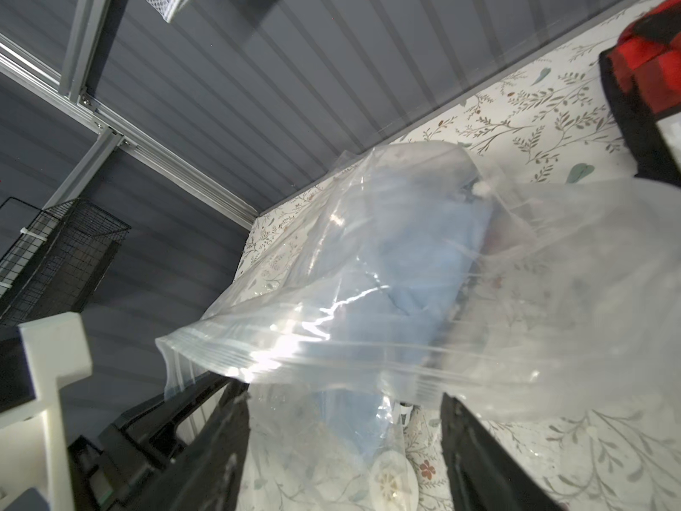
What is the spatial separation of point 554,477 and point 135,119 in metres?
0.881

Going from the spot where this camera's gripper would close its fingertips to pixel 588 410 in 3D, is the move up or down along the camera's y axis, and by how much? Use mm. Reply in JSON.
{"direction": "down", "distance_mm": 59}

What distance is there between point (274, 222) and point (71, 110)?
47.2cm

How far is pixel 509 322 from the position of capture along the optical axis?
0.261 meters

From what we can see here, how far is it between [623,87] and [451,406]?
0.918 ft

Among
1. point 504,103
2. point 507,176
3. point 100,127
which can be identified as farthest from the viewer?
point 100,127

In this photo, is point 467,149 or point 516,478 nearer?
point 516,478

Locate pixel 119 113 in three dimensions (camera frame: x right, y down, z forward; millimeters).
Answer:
(-493, -297, 647)

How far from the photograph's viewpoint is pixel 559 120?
12.97 inches

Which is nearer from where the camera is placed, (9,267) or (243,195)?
(9,267)

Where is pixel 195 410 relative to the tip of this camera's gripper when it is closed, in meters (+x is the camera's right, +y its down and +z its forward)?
(-0.091, 0.038, 0.081)

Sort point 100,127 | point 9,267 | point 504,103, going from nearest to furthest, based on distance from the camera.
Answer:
point 504,103 < point 9,267 < point 100,127

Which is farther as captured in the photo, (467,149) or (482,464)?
(467,149)

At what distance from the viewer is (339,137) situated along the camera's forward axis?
59.7cm

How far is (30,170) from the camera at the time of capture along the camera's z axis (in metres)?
0.567

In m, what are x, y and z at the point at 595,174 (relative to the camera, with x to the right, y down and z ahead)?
(0.255, -0.075, 0.278)

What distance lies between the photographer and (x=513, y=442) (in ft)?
0.769

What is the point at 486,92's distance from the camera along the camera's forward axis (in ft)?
1.399

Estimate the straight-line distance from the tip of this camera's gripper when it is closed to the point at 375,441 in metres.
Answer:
0.241

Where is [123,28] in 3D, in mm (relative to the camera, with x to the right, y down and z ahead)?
(-372, -363, 494)

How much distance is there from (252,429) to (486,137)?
0.528m

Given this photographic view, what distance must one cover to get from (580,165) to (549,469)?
268 millimetres

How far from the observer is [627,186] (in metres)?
0.249

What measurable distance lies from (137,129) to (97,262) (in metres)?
0.343

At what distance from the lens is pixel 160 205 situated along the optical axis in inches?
28.39

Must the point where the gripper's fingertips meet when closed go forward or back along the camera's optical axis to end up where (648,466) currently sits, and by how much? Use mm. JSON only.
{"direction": "forward", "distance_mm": 87}

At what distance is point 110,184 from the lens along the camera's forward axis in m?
0.656
